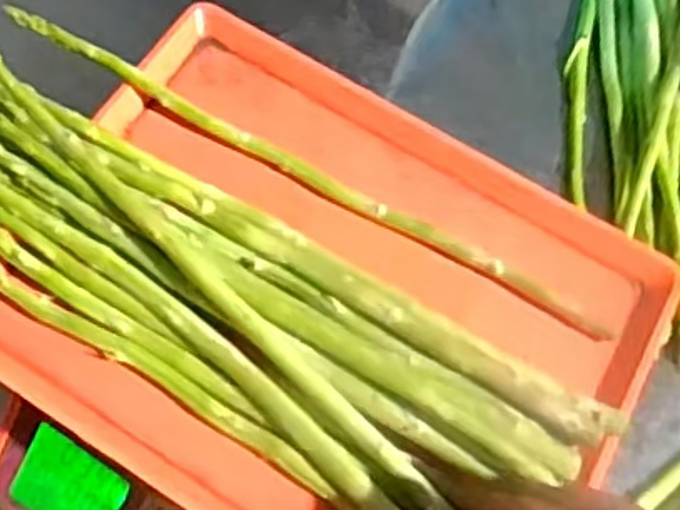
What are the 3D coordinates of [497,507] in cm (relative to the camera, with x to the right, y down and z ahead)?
(5.9, 9.7, 38.3)

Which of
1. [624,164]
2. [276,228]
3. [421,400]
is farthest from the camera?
[624,164]

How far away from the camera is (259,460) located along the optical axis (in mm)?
435

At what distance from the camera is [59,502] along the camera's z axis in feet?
1.542

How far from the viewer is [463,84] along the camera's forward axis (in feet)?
2.315

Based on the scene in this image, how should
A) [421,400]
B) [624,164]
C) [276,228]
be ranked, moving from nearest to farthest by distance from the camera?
[421,400] < [276,228] < [624,164]

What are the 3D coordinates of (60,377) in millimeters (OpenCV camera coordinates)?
(-130, 57, 430)

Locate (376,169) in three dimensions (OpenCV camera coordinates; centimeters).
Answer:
(1.9, -4.6, 51.1)

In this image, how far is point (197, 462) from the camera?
42.9 centimetres

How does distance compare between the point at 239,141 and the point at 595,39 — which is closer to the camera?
the point at 239,141

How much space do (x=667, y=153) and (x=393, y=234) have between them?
0.881 feet

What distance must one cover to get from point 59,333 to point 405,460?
6.59 inches

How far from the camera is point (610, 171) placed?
0.666 m

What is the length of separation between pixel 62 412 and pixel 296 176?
16.8 cm

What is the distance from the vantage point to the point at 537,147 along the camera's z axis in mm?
674

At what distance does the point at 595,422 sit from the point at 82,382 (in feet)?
0.763

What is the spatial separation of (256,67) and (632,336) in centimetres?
24.0

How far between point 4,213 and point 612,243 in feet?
1.000

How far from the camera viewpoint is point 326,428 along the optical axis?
423 mm

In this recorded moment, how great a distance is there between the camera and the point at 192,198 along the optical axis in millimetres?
452

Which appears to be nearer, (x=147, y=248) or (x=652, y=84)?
(x=147, y=248)

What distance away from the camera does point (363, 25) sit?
716 mm

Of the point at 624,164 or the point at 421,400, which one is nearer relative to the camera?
the point at 421,400
